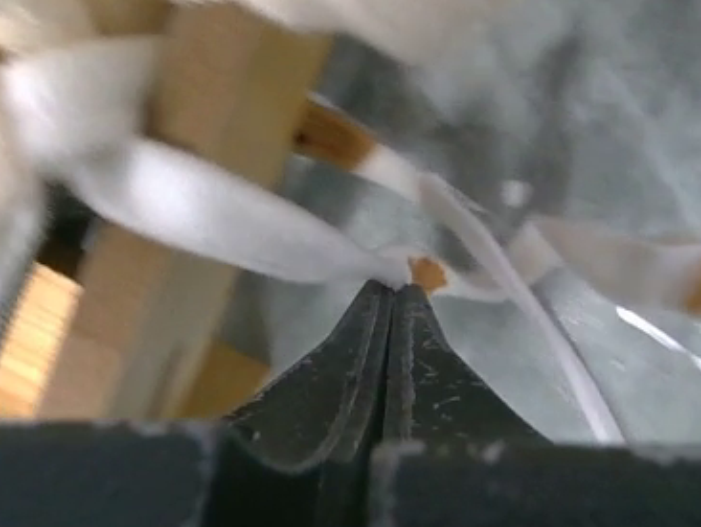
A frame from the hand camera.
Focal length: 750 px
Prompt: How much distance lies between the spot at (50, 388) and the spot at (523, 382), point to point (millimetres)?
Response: 129 millimetres

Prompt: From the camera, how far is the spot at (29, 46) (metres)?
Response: 0.080 metres

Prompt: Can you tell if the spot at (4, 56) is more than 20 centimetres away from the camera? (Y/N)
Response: N

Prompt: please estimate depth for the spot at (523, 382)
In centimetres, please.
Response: 20.1 centimetres

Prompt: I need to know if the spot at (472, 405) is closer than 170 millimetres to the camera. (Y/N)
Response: Y

